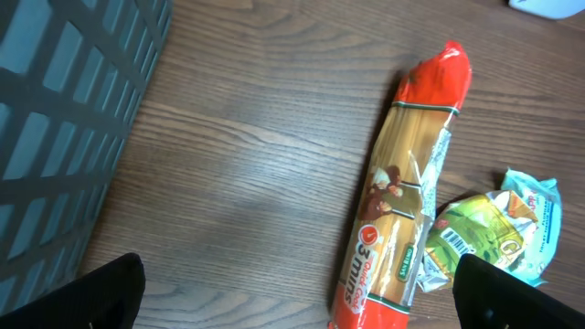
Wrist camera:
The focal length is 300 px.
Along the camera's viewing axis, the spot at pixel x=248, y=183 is 29 centimeters out.
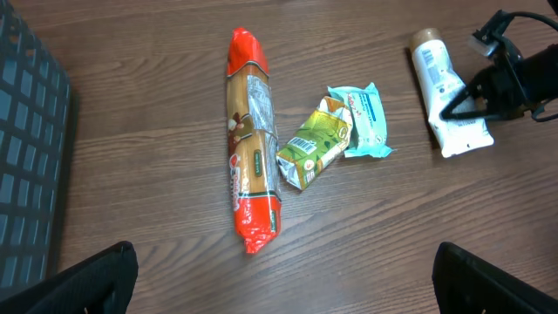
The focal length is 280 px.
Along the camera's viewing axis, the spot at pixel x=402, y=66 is 47 centimeters out.
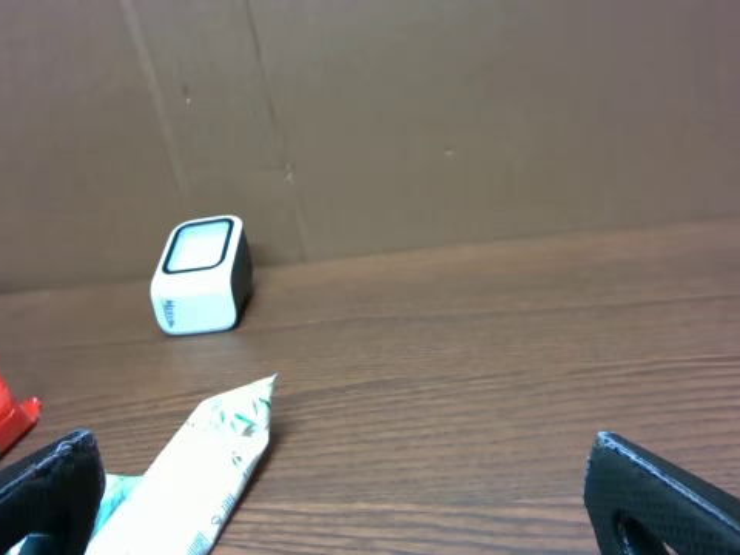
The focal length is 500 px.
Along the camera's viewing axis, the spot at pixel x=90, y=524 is 9 centimeters out.
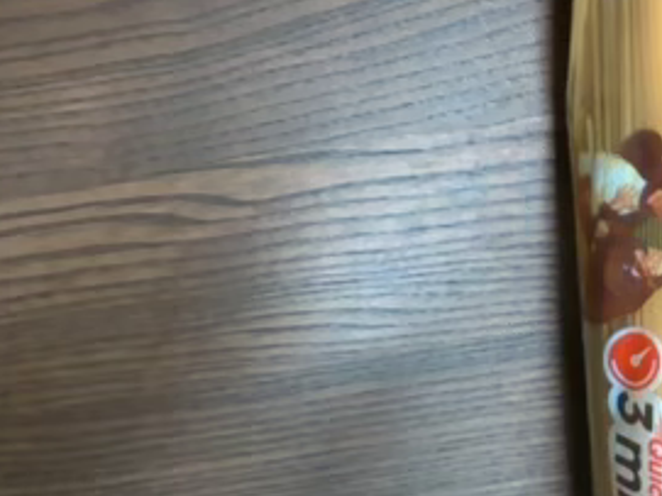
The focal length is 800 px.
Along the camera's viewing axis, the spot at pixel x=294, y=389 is 27 centimeters out.
